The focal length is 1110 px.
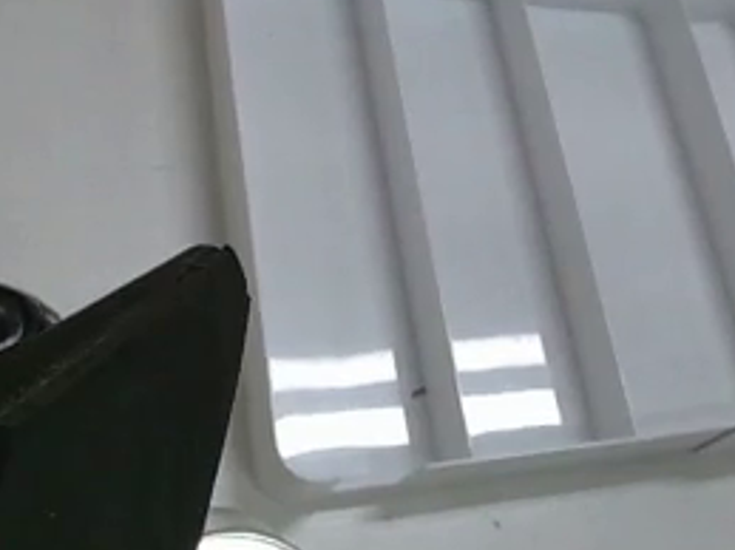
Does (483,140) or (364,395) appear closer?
(364,395)

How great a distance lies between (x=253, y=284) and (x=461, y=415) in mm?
101

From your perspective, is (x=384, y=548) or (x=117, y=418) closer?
(x=117, y=418)

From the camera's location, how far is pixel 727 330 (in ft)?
1.846

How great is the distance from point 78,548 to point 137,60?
0.437 m

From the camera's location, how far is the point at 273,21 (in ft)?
1.799

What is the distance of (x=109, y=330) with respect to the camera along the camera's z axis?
0.379 ft

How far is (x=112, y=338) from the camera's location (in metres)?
0.113

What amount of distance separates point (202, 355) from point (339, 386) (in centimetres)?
34.9

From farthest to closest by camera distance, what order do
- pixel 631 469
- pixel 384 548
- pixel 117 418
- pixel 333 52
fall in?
pixel 333 52, pixel 631 469, pixel 384 548, pixel 117 418

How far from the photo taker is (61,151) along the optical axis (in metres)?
0.489

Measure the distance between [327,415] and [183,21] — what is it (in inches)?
7.86

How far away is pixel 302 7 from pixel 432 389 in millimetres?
204

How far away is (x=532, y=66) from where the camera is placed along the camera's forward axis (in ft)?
1.865

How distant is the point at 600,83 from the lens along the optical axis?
603mm

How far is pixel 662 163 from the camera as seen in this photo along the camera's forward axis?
1.948ft

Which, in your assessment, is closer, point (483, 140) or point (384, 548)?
point (384, 548)

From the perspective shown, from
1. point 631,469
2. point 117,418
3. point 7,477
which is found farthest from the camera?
point 631,469

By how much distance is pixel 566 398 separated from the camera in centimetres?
51.7

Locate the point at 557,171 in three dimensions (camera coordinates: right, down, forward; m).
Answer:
(0.095, -0.051, 0.545)

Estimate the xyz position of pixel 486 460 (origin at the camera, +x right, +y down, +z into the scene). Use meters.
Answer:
(0.049, 0.074, 0.456)

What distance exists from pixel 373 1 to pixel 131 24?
0.387 ft

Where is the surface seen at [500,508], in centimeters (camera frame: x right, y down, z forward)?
(5.9, 10.0, 48.9)
